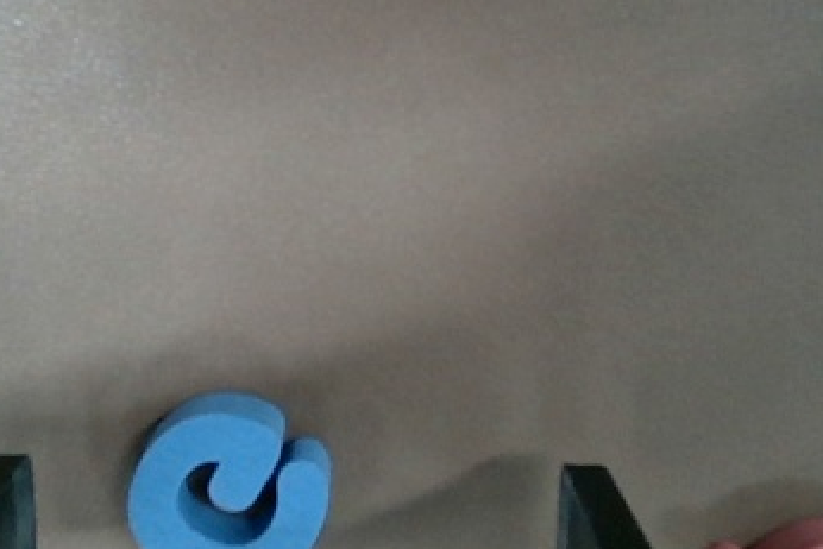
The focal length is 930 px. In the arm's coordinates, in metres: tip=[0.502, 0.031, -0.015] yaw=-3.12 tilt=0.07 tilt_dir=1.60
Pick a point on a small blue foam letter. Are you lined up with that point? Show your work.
Small blue foam letter: pixel (229, 502)
Spot straight below the gripper: (296, 510)
Gap right in the image ~ -0.010 m
Gap up in the image ~ 0.009 m
Image right, in the arm's axes = (cos(yaw), sin(yaw)) = (cos(-3.12), sin(-3.12)) = (-1.000, -0.022)
Image up, in the arm's axes = (-sin(yaw), cos(yaw)) = (0.022, -1.000)
Move = gap right * image right + gap up * image up = -0.010 * (-1.000, -0.022) + 0.009 * (0.022, -1.000) = (0.010, -0.009) m
New position = tip + move = (0.502, 0.031) + (0.010, -0.009) = (0.512, 0.022) m
Length of the move = sqrt(0.010**2 + (-0.009)**2) = 0.013 m
Lined up (within 0.02 m)? 0.013 < 0.02, so yes
